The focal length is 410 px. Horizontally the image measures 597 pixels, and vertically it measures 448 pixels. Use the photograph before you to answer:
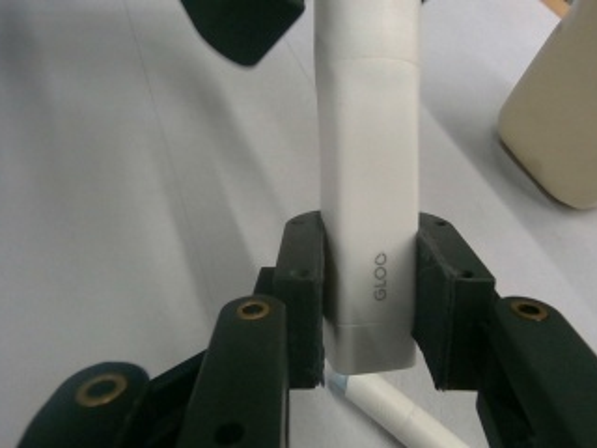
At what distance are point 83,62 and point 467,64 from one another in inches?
9.98

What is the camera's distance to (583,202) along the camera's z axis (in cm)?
20.9

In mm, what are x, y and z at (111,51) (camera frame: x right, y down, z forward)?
(-104, -96, 233)

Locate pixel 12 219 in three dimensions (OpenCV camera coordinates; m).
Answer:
(-0.110, -0.002, 0.165)

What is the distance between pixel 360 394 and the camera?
137 millimetres

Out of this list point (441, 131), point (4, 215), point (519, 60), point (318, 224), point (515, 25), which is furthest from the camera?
point (515, 25)

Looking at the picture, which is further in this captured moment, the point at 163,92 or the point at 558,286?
the point at 163,92

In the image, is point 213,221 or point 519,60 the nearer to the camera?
point 213,221

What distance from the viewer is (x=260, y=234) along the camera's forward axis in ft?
0.59

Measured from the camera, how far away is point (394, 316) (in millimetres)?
83

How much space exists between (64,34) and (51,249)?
0.464ft

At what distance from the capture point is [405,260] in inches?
3.17

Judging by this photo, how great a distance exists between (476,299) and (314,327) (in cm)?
2.6

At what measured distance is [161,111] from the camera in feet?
0.69

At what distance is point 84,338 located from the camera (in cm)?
14.4

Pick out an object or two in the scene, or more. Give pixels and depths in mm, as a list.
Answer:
- white pen [390, 415]: 134 mm
- white glue stick [370, 140]: 77 mm

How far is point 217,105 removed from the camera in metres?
0.22

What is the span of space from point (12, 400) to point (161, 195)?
89mm
